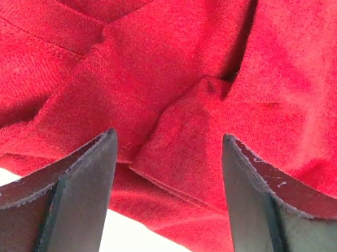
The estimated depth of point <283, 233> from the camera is 6.2 cm.
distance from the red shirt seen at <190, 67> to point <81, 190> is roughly 8.2 cm
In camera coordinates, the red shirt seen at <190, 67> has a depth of 15.6 cm.
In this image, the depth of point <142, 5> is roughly 13.9 cm.
